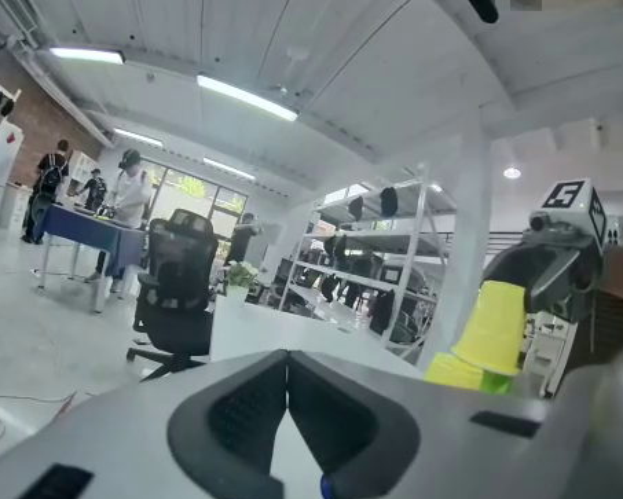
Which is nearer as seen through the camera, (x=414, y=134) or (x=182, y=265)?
(x=182, y=265)

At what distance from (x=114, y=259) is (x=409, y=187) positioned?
2.461 meters

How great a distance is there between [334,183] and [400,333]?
319.2 centimetres

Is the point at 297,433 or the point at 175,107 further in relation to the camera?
the point at 175,107

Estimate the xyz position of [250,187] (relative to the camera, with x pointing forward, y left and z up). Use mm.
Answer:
(4608, 1390, 1461)

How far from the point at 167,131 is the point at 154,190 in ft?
4.654

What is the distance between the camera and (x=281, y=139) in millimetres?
3218

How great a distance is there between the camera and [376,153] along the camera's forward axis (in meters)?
2.955

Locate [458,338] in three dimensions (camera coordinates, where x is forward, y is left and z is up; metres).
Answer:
(1.384, -1.142, -0.672)

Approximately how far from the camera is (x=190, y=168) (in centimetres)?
405.5

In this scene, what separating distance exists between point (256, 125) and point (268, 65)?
1.261 metres

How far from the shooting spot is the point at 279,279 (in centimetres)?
509.8

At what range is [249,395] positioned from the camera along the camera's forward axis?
2.49 inches

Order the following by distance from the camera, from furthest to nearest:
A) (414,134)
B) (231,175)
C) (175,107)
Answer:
(231,175), (175,107), (414,134)

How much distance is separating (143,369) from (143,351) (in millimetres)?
150

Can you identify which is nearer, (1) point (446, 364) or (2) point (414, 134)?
(1) point (446, 364)

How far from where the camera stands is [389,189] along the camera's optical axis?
5.609ft

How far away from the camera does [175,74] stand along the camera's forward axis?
1.722m

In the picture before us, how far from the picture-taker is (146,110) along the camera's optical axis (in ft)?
8.861

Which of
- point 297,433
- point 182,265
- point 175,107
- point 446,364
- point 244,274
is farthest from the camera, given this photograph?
point 175,107

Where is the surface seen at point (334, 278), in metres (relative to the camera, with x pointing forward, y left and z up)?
(2.120, -0.241, -0.294)

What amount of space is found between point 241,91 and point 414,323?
278.3cm

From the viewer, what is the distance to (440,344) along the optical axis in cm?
140.1
